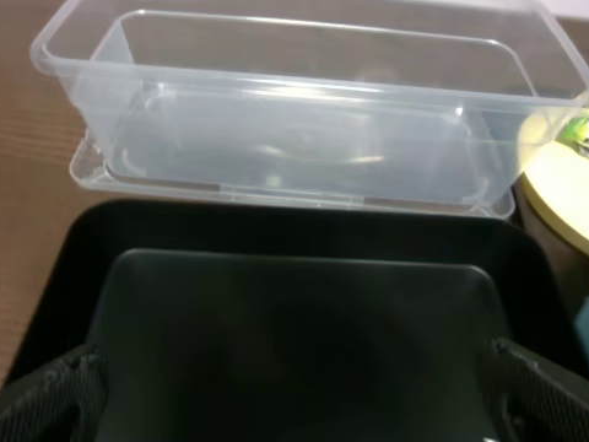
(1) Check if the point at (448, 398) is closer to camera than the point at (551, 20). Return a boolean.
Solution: True
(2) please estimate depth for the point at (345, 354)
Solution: 224 mm
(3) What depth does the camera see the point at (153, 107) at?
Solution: 237 mm
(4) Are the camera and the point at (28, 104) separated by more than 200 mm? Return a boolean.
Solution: True
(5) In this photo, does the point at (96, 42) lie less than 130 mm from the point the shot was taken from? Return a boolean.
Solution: False
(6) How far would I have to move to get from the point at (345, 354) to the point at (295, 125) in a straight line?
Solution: 135 mm
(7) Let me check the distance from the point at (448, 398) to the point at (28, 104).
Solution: 392 mm
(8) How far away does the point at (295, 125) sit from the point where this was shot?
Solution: 237 mm
